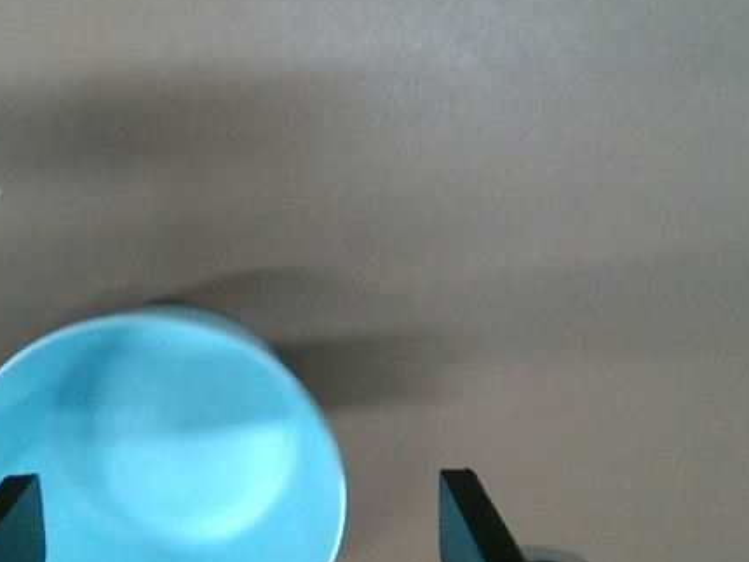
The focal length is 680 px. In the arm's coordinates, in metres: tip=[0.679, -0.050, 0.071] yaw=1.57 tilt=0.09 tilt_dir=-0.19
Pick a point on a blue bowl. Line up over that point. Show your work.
Blue bowl: pixel (183, 456)
Going straight down, the gripper lands at: (258, 361)
Offset right in the picture ≈ -0.029 m
Offset up in the picture ≈ -0.038 m
Picture right, in the arm's axes = (cos(yaw), sin(yaw)) = (cos(1.57), sin(1.57)) = (0.001, 1.000)
Picture up, in the arm's axes = (-sin(yaw), cos(yaw)) = (-1.000, 0.001)
Move = offset right × picture right + offset up × picture up = -0.029 × (0.001, 1.000) + (-0.038) × (-1.000, 0.001) = (0.038, -0.029) m
Goal = tip + move = (0.679, -0.050) + (0.038, -0.029) = (0.717, -0.079) m
Distance to move = √(0.038² + (-0.029)²) = 0.048 m
Already lined up (within 0.02 m)? 0.048 ≥ 0.02, so no
